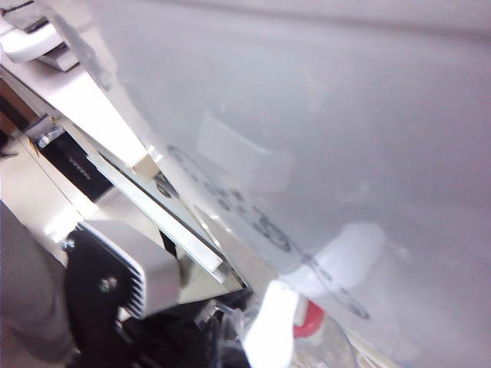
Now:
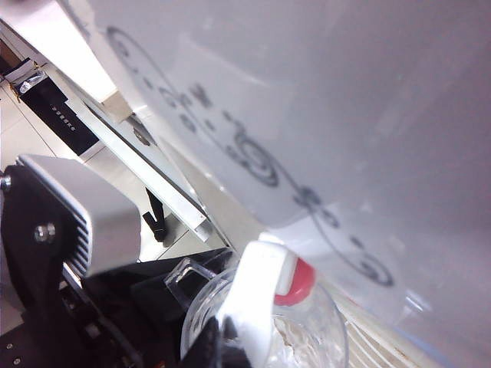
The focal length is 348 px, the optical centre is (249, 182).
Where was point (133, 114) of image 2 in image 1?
[159, 174]
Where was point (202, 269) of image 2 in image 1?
[227, 309]
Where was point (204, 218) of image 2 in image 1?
[221, 261]
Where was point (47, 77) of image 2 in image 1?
[65, 131]
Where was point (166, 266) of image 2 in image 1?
[194, 307]
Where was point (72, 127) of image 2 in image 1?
[88, 177]
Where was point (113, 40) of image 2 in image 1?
[172, 153]
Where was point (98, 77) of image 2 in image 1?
[128, 144]
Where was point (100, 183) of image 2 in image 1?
[151, 245]
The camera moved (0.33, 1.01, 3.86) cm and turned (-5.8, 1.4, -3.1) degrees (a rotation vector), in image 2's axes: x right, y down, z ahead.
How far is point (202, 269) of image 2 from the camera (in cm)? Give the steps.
Same point in image 1: (227, 309)
Lens distortion: small
With the camera's turn undone = (227, 309) rotated by (5.8, -1.4, 3.1) degrees = (214, 269)
Shift in x = 214 - 202 = 12 px
Pixels from centre = 214 - 249 = -35 px
Depth = (focal length * move right - pixels from centre * move ahead) / shift = (348 * 0.33 - (-35) * 3.86) / 12 = (114.84 - (-135.1)) / 12 = 249.94 / 12 = 20.8 cm
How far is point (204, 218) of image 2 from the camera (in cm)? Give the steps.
Same point in image 1: (221, 261)
Lens distortion: small
With the camera's turn undone = (221, 261) rotated by (5.8, -1.4, 3.1) degrees = (210, 223)
Shift in x = 210 - 204 = 6 px, too small to triangulate
Estimated depth ~ 42.7 cm
